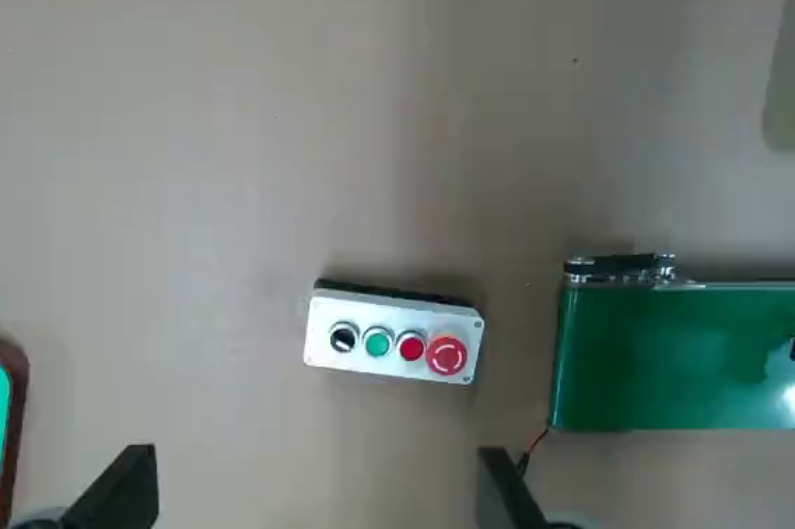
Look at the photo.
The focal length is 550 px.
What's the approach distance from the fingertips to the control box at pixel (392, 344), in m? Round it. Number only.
0.36
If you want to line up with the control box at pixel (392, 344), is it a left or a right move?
right
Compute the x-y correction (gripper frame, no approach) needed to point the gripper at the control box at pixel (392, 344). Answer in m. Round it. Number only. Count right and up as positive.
(0.04, -0.06)
